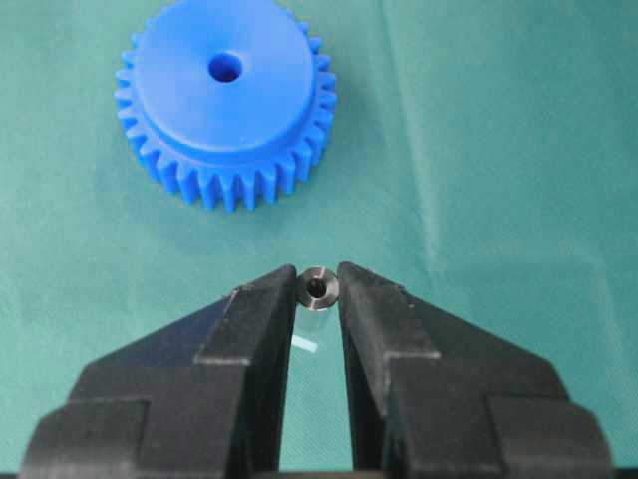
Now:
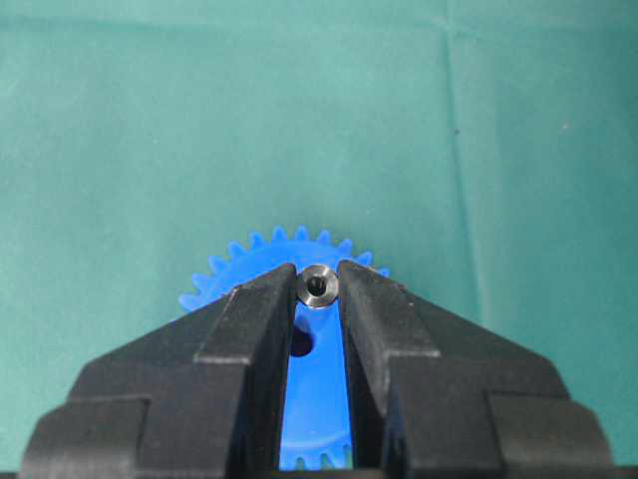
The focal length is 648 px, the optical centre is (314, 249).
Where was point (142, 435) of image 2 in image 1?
on the gripper
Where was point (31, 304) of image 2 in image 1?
out of view
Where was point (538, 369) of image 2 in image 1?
on the gripper
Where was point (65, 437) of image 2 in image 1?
on the gripper
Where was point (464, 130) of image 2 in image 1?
out of view
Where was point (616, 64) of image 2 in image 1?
out of view
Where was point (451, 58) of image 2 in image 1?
out of view
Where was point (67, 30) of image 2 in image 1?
out of view
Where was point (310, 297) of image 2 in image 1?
moved
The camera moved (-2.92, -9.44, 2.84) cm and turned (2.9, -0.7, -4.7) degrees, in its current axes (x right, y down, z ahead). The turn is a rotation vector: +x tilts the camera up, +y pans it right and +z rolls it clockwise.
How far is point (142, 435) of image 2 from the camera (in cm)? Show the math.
Same point in image 1: it moves with the camera, so can't triangulate
Estimated depth ≈ 7.3 cm
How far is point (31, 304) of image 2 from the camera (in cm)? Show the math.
Same point in image 1: out of view, so can't triangulate
Estimated depth ≈ 25.5 cm
